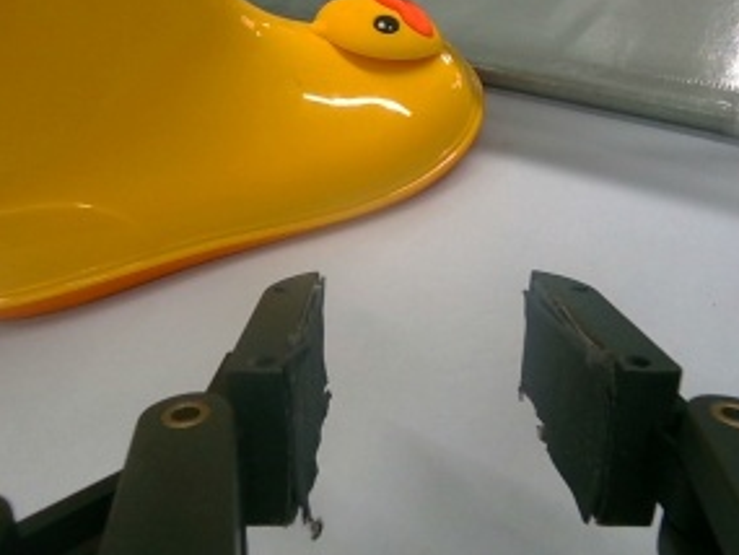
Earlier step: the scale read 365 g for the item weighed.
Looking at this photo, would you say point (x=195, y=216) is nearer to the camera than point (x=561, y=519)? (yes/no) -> no
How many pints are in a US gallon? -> Eight pints
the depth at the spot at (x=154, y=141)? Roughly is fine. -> around 17 cm
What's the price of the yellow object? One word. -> Unknown
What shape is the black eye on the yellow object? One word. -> Oval
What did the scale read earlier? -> The scale read 365 g.
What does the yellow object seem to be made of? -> Shiny plastic
